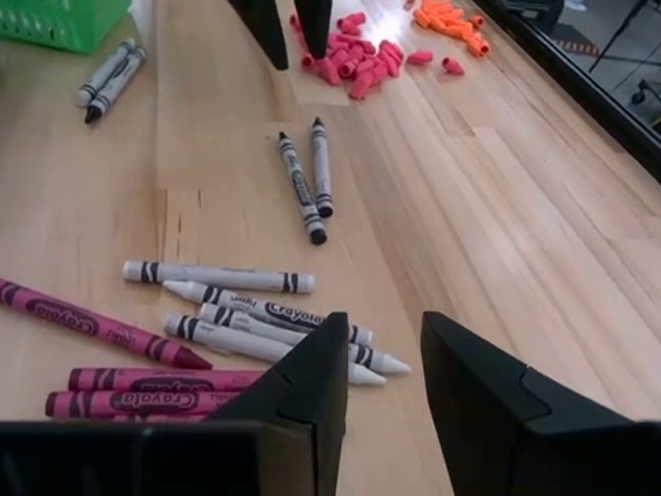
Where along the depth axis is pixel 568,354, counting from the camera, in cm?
About 21.7 centimetres.
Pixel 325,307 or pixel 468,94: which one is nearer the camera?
Pixel 325,307.
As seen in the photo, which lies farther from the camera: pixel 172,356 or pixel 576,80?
Pixel 576,80.
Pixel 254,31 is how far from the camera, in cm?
About 27.0 centimetres.
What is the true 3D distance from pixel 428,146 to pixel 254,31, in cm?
About 13.9 centimetres.
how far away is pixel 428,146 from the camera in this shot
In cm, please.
About 31.8 centimetres.
